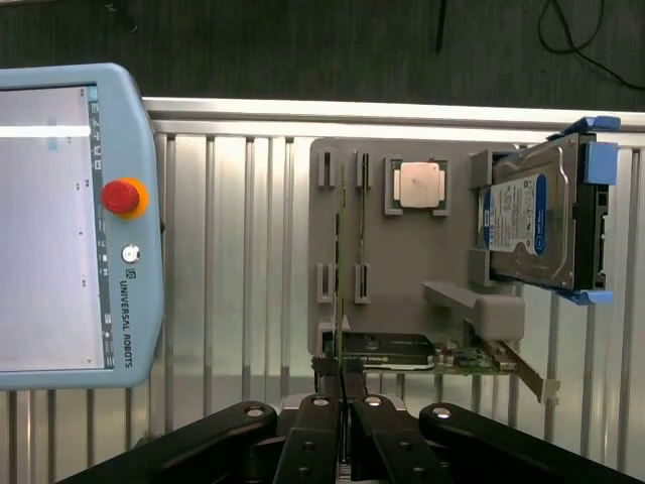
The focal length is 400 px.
**Question:** please estimate depth for the holder tray at x=443, y=253
Use mm.
**Answer:** In camera coordinates, the holder tray at x=443, y=253 has a depth of 398 mm.

**Question:** Could you estimate how far the spot at pixel x=88, y=392 is from the camera in mm?
**Answer:** The estimated depth of the spot at pixel x=88, y=392 from the camera is 402 mm.

**Question:** Tell me how far into the scene the teach pendant at x=70, y=222 sits, measured from the camera. Use mm.
**Answer:** The distance from the camera to the teach pendant at x=70, y=222 comes out to 362 mm.

**Question:** nearer the camera? the blue-labelled hard drive at x=528, y=222 or the spot at pixel x=155, y=421
**Answer:** Between the blue-labelled hard drive at x=528, y=222 and the spot at pixel x=155, y=421, the one that comes first in depth is the blue-labelled hard drive at x=528, y=222.

